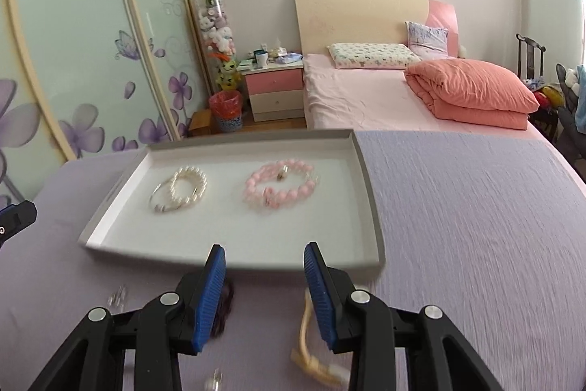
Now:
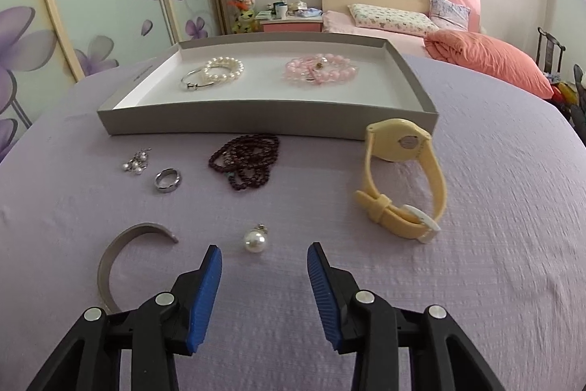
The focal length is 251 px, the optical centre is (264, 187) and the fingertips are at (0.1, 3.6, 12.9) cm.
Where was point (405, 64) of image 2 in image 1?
[367, 172]
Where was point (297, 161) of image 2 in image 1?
[250, 309]
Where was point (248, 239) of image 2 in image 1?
[207, 384]
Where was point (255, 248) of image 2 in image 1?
out of view
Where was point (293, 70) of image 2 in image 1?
[253, 189]
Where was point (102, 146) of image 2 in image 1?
[89, 271]
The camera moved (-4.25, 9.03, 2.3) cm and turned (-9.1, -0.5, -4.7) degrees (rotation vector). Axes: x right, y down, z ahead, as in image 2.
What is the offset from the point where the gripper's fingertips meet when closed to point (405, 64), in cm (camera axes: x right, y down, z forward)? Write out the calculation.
In image 1: (367, 172)
Lens distortion: too large to triangulate
Depth ~ 22.1 cm
Right of the camera ~ 15.5 cm
Down from the camera ~ -13.5 cm
From the fingertips = (right, down, depth) - fingertips = (15.5, -13.5, 22.1) - (0.1, 3.6, 12.9) = (15.4, -17.1, 9.2) cm
Would closing now pinch that exact spot? no
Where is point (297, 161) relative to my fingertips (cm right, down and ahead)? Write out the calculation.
In image 1: (250, 309)
Lens distortion: too large to triangulate
Depth ~ 18.3 cm
Right of the camera = (x - centre x) * depth / focal length = (297 - 264) * 18.3 / 251 = 2.4 cm
Down from the camera = (y - centre y) * depth / focal length = (161 - 187) * 18.3 / 251 = -1.9 cm
From the fingertips = (right, down, depth) - fingertips = (2.4, -1.9, 18.3) - (0.1, 3.6, 12.9) = (2.3, -5.5, 5.4) cm
Would closing now pinch that exact spot? no
